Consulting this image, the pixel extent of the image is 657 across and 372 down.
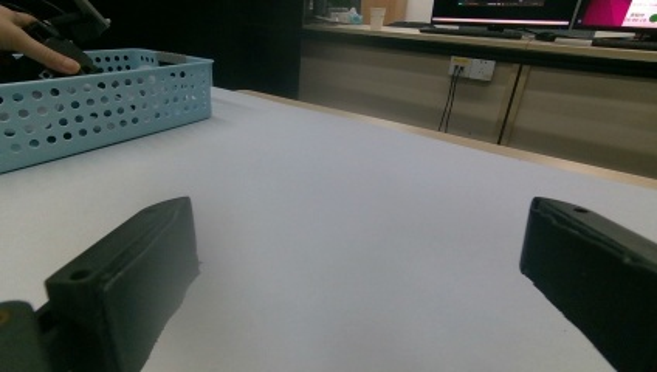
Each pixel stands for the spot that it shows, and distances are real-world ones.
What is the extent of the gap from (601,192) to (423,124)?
1.256 m

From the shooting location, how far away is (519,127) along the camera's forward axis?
53.63 inches

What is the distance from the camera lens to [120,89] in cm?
38.5

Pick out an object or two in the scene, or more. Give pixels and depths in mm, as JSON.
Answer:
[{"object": "basket", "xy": [99, 109], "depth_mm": 374}]

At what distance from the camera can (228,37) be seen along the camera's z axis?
1.141m

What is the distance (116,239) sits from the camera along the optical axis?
0.209 ft

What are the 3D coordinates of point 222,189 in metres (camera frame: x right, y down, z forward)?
(-0.099, 0.004, 0.317)

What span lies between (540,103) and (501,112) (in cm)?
13.7

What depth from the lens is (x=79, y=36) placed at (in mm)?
416

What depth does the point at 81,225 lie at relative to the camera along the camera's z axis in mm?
257

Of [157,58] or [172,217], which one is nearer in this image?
[172,217]

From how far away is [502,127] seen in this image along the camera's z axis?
1388mm

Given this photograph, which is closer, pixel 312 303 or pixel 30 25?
pixel 312 303

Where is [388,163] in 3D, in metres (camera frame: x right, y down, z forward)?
(0.069, -0.025, 0.387)

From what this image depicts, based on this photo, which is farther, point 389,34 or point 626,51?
point 389,34

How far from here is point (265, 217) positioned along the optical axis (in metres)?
0.278

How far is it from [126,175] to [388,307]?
28.4 cm

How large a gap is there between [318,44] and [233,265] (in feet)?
5.417
